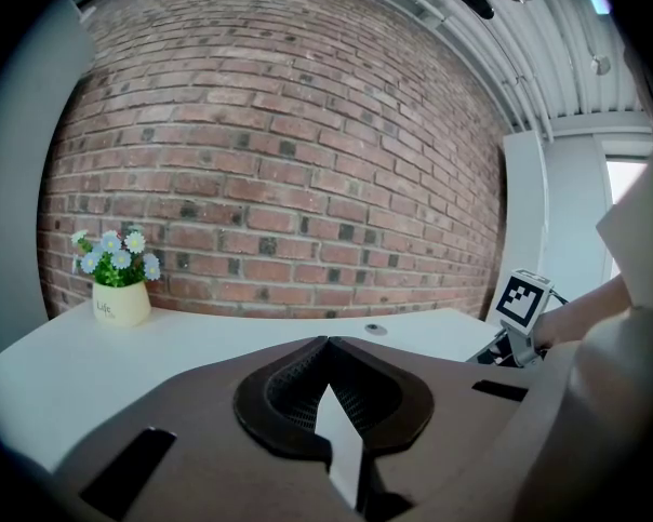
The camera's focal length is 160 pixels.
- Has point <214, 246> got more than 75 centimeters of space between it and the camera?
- Nope
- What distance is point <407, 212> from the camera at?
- 47.6 centimeters from the camera.
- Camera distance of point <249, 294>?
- 36.2 centimeters, roughly.
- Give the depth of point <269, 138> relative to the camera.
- I'd estimate 31.1 centimeters.
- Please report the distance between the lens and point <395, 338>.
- The depth is 35.5 centimeters.
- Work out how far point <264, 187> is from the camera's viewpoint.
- Looks like 33.1 centimeters.
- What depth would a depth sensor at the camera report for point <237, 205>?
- It's roughly 32.0 centimeters from the lens.
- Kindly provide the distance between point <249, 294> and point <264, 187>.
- Looks like 24.9 centimeters.
